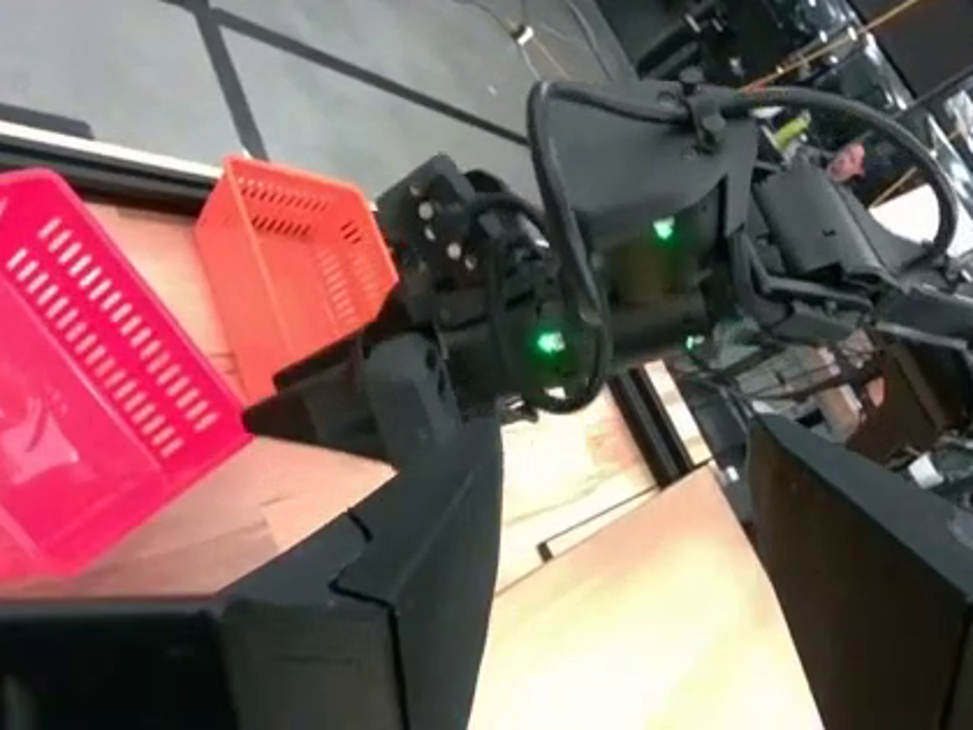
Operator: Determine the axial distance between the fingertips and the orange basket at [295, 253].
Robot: That'd be 0.400 m.
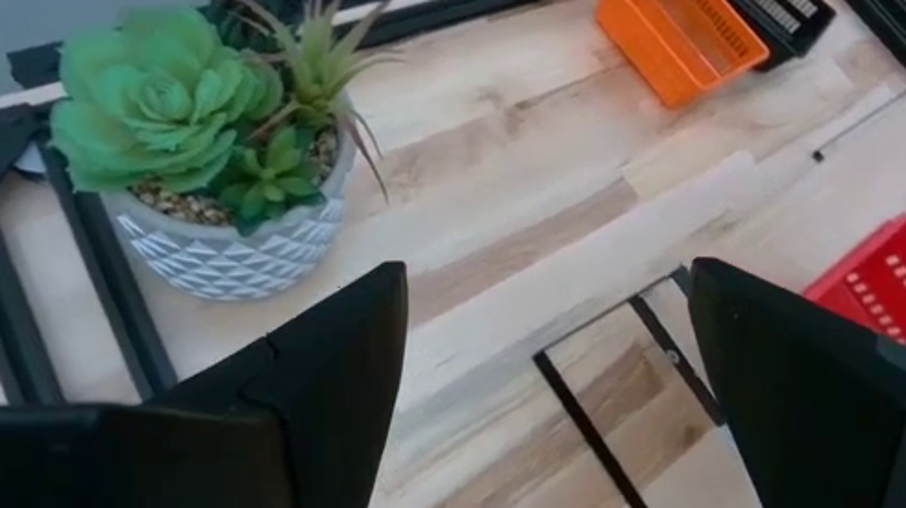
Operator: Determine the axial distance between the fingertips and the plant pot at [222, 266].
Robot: That'd be 0.189 m.
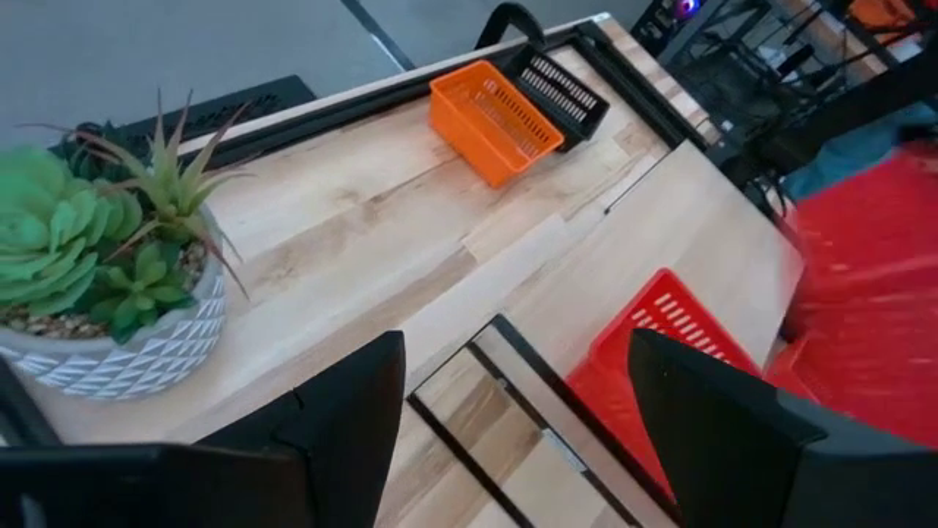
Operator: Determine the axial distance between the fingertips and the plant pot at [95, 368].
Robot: That'd be 0.142 m.
